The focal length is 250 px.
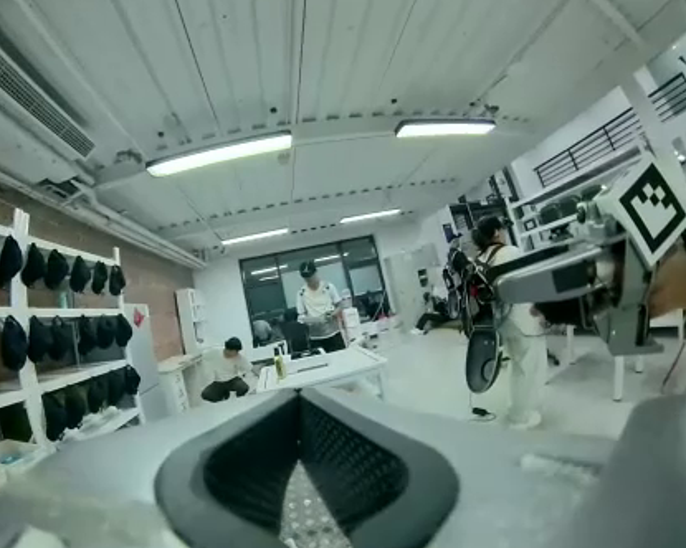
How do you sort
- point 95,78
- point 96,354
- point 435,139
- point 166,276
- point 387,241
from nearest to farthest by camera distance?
point 95,78
point 96,354
point 435,139
point 166,276
point 387,241

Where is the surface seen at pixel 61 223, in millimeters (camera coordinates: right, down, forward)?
(-2584, -467, 1401)

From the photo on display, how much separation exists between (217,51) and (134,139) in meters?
1.078

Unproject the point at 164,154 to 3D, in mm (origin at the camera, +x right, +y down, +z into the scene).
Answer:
(-1634, -1148, 1811)

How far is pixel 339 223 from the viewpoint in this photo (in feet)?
15.702

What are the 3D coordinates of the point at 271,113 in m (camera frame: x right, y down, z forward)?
(-0.556, -1.384, 1.831)

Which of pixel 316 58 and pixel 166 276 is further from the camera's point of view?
pixel 166 276

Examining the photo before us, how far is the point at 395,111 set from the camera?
2.245 metres

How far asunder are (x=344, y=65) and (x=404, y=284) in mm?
4349

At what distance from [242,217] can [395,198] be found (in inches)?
107.56

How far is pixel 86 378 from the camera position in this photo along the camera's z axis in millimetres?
990

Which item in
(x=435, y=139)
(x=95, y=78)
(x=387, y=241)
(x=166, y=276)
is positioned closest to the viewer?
(x=95, y=78)

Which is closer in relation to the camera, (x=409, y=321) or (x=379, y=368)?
(x=379, y=368)

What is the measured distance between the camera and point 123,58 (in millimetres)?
819

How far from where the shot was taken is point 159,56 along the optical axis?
3.106 ft

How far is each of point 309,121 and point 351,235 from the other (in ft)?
9.814

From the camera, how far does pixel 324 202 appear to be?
399.9cm

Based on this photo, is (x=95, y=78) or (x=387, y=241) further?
(x=387, y=241)

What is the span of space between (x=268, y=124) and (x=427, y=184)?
331.8 centimetres

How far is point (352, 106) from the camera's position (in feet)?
6.687

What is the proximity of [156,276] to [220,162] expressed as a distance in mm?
2299

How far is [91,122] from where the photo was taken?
3.589ft

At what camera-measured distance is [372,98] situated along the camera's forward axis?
199.1cm
